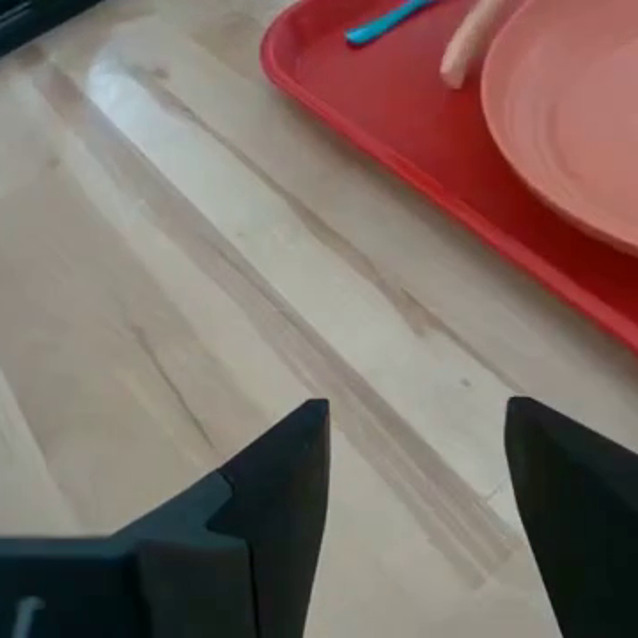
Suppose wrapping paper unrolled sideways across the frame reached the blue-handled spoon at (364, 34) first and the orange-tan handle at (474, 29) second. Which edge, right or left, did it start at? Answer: left
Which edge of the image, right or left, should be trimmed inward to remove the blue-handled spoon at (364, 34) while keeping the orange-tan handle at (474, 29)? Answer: left
